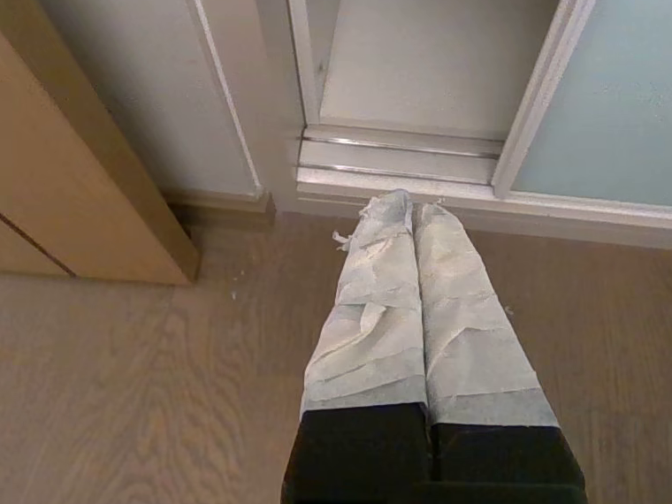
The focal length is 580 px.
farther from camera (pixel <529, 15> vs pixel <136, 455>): Pixel <529, 15>.
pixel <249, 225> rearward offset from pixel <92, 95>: 13.3 inches.
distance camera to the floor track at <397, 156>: 30.6 inches.
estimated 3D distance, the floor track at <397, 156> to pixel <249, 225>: 8.9 inches.
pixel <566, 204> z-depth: 29.2 inches.
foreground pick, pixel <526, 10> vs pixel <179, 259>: Pixel <179, 259>.
